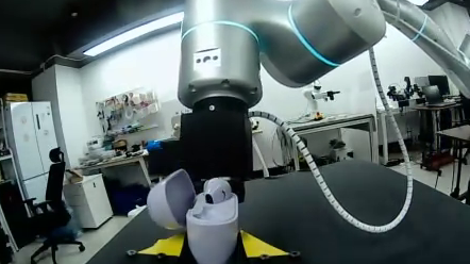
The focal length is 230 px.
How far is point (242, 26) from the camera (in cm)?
22.2
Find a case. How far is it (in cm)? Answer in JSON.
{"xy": [212, 237], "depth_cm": 9.8}
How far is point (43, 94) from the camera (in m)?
2.87
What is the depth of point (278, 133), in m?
2.86
